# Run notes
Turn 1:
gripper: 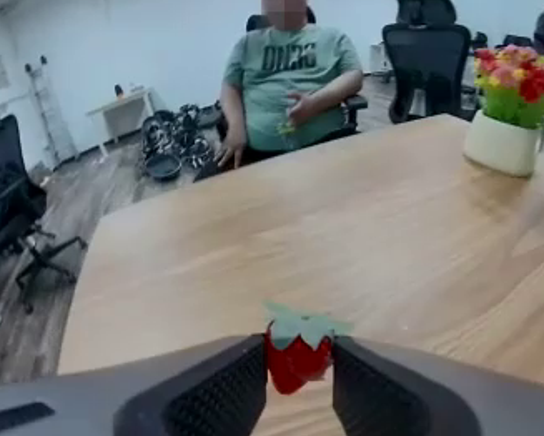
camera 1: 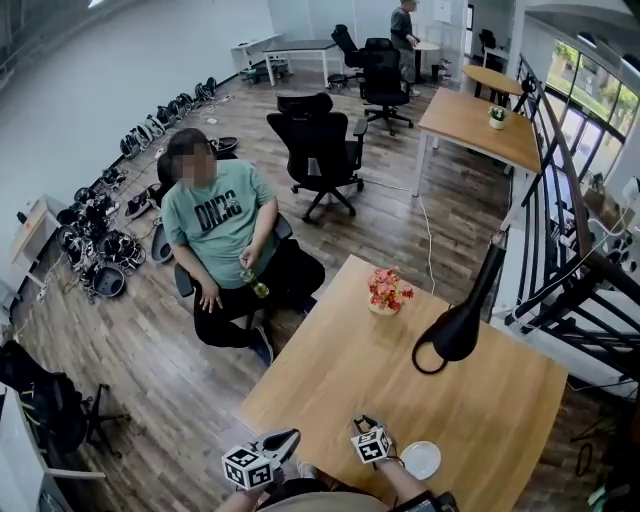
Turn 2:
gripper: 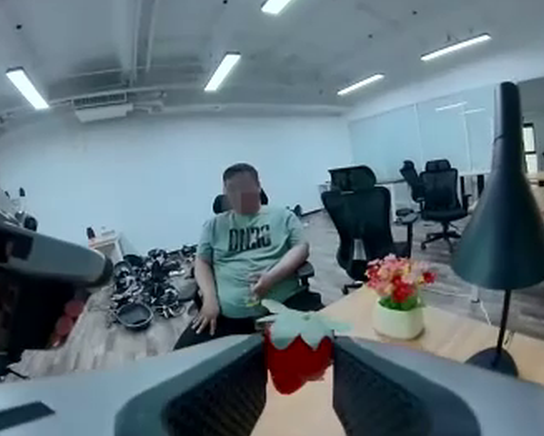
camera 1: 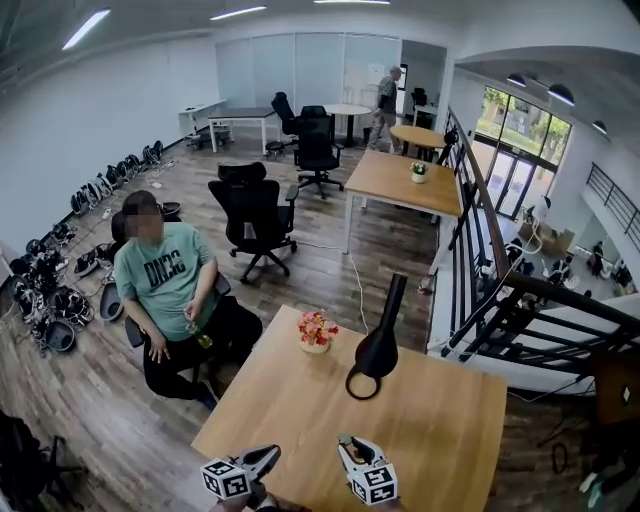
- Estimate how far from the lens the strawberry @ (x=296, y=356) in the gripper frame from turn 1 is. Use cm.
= 10
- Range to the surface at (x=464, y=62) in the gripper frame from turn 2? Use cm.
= 346
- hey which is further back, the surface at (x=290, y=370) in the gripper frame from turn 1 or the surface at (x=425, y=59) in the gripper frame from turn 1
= surface at (x=425, y=59) in the gripper frame from turn 1
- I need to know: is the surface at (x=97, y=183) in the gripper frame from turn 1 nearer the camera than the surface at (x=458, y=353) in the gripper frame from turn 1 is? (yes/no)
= no
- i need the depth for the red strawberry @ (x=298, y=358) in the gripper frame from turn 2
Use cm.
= 10
